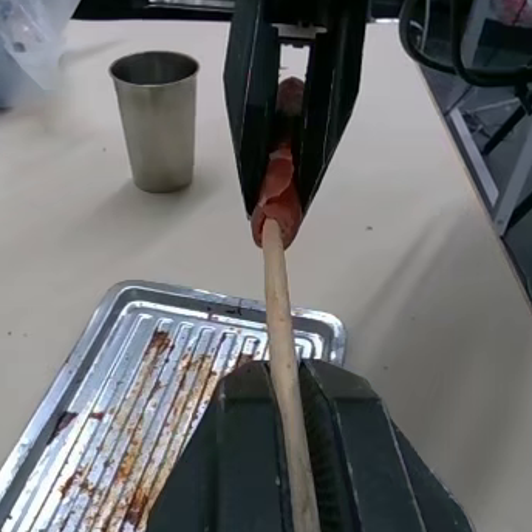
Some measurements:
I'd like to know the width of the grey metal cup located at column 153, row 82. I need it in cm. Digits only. 5.0
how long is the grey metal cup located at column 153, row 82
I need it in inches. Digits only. 3.9
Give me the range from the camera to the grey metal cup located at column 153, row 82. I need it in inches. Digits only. 17.2
